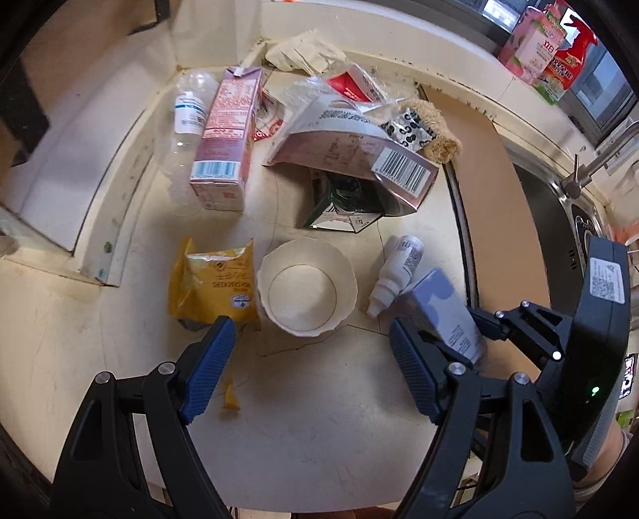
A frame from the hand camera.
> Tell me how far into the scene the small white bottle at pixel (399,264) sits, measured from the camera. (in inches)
Maybe 8.2 in.
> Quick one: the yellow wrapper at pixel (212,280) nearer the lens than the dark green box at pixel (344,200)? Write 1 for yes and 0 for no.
1
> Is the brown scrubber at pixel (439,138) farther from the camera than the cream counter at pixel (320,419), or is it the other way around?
the brown scrubber
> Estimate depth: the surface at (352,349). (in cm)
Maybe 19.1 cm.
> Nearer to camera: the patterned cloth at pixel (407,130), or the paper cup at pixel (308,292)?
It's the paper cup.
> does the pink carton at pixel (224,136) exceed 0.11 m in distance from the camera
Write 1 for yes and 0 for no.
1
